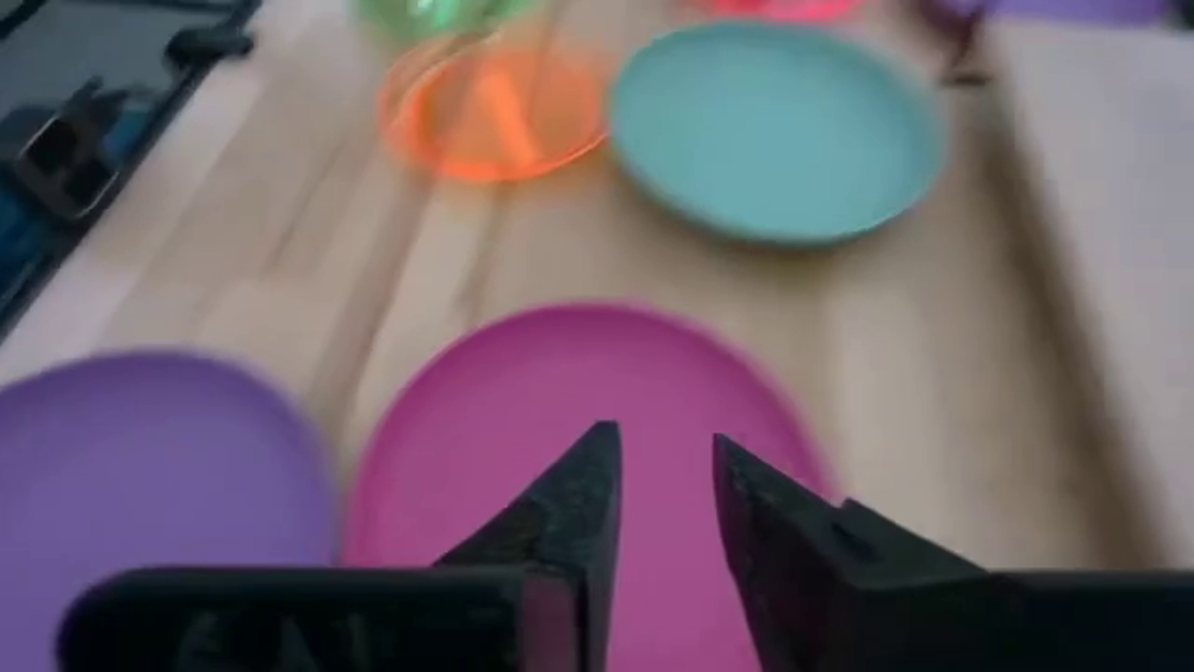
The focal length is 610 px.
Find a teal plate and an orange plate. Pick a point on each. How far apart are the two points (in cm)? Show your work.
Teal plate: pixel (777, 133), depth ≈ 39.0 cm
Orange plate: pixel (499, 114), depth ≈ 40.0 cm
Offset in the image plane ≈ 18.2 cm
Depth offset = 40.0 - 39.0 = 1.0 cm
Total distance = sqrt(offset in the image plane^2 + depth offset^2) = sqrt(18.2^2 + 1.0^2) = 18.2 cm
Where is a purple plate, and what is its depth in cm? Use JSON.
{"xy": [163, 469], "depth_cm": 26.3}
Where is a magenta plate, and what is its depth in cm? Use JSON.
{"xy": [573, 364], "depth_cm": 29.3}
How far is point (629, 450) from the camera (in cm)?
27.5
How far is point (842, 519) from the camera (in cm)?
6.9
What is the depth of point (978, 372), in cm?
30.6
